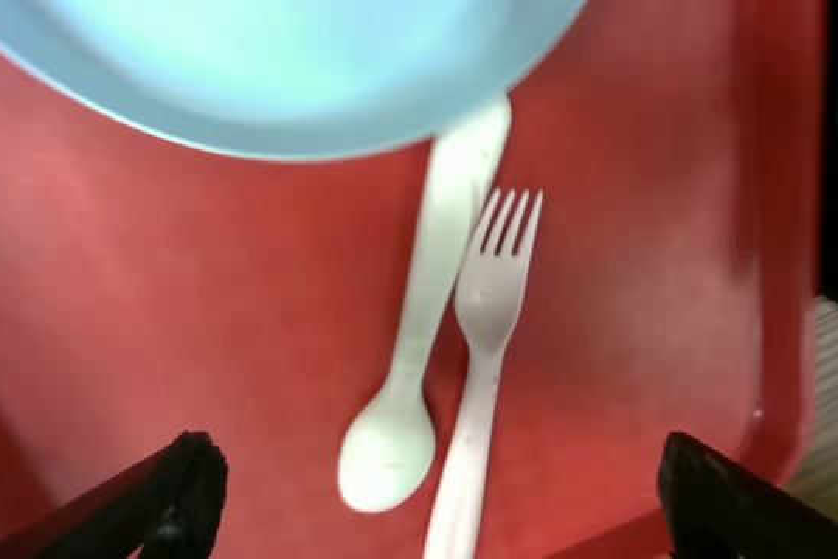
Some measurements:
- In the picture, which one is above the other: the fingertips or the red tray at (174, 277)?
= the red tray at (174, 277)
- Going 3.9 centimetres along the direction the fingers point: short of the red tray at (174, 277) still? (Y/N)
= Y
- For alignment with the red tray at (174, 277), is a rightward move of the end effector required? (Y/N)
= N
